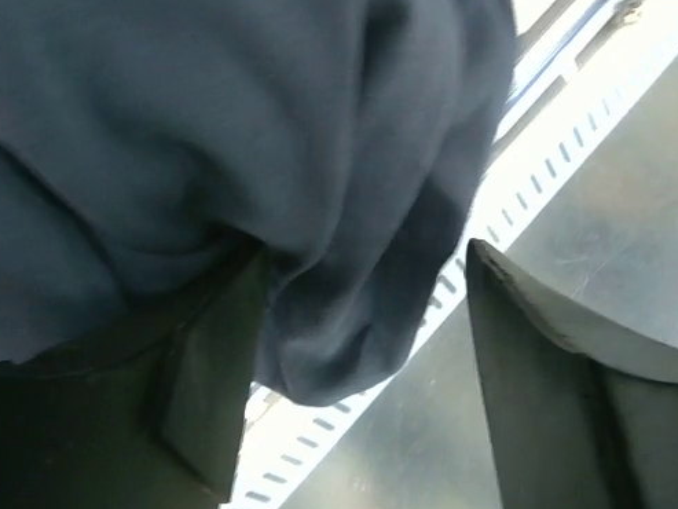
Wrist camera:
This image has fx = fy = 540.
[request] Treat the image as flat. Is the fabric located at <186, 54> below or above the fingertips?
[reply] above
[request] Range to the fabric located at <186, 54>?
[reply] 10.5 centimeters
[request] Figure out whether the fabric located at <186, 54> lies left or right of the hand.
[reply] left
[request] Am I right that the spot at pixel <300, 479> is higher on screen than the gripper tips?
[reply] no
